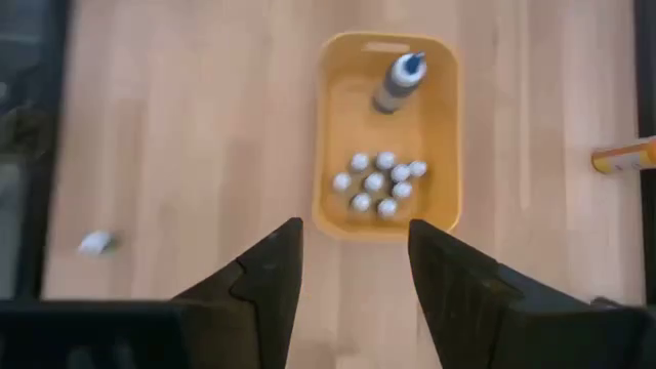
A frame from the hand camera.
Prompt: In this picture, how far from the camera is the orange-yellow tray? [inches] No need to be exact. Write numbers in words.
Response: sixteen inches

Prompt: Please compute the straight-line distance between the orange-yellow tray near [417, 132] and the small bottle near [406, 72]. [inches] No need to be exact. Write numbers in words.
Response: four inches

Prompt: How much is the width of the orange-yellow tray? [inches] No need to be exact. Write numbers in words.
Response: six inches

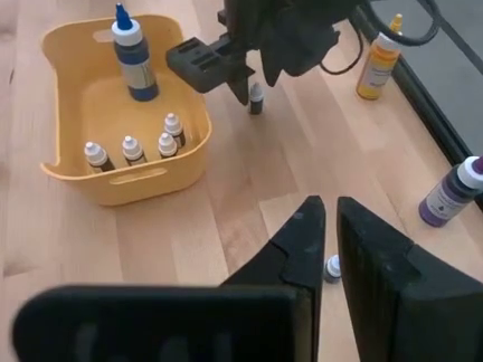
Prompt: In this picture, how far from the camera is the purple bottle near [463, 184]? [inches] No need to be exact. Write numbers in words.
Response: thirteen inches

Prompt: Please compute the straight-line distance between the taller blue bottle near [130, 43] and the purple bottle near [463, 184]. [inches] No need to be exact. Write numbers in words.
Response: fourteen inches

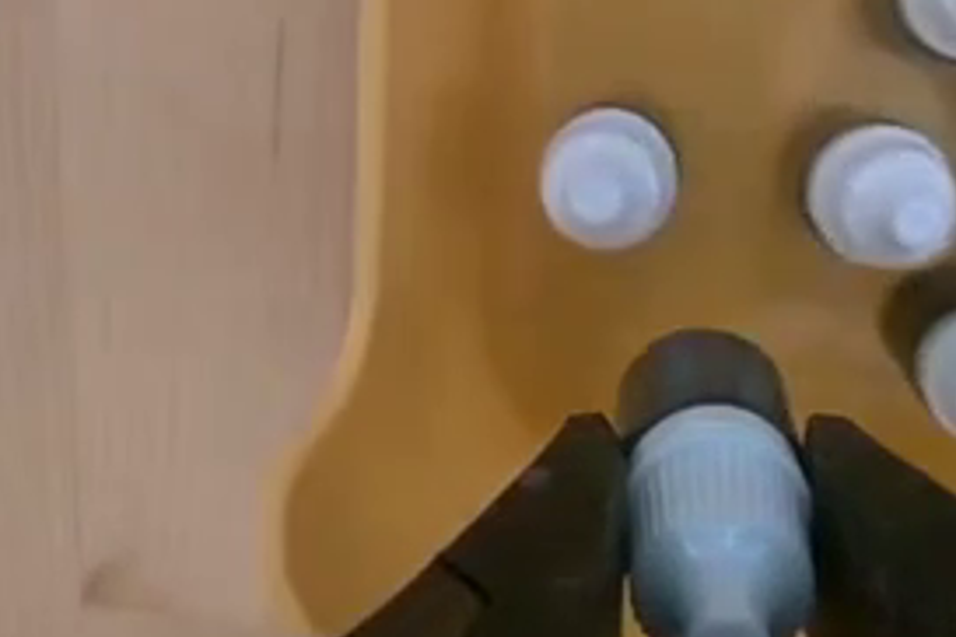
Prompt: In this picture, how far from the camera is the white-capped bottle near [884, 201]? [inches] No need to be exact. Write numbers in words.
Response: five inches

